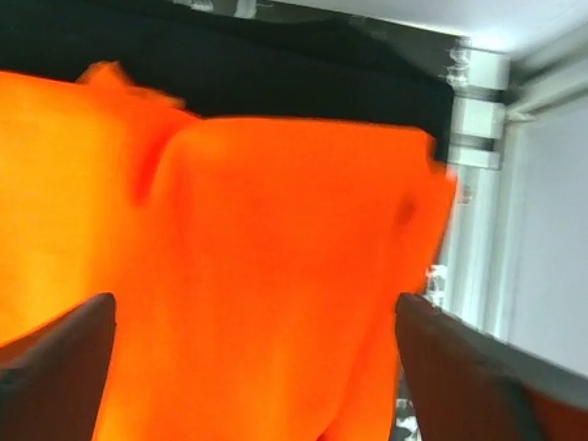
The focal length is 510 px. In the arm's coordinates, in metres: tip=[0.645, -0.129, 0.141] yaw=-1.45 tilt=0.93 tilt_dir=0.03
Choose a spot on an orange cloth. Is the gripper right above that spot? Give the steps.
Orange cloth: pixel (256, 245)
Going straight down, the gripper lands at: (239, 295)
Error right in the image ≈ 0.006 m
Error up in the image ≈ 0.019 m
Image right, in the arm's axes = (cos(yaw), sin(yaw)) = (cos(-1.45), sin(-1.45)) = (0.121, -0.993)
Image up, in the arm's axes = (-sin(yaw), cos(yaw)) = (0.993, 0.121)
Move = error right × image right + error up × image up = 0.006 × (0.121, -0.993) + 0.019 × (0.993, 0.121) = (0.020, -0.004) m
Target = tip + move = (0.645, -0.129) + (0.020, -0.004) = (0.665, -0.133) m
Distance to move = √(0.020² + (-0.004)²) = 0.02040 m
Lined up (within 0.02 m)? 0.02040 ≥ 0.02, so no
